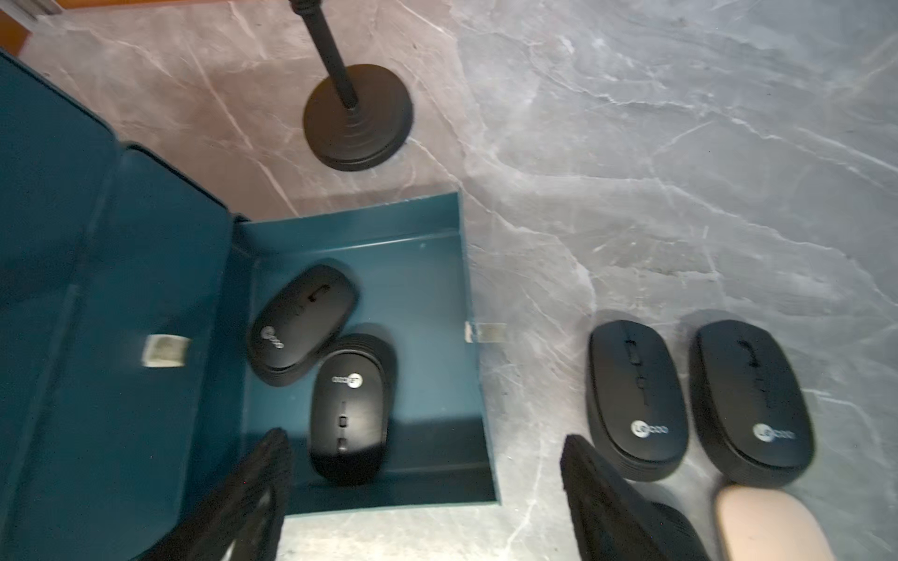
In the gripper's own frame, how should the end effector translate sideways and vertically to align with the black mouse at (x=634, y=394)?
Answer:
right: 12.9 centimetres, down: 7.2 centimetres
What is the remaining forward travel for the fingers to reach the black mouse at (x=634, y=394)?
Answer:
9.3 centimetres
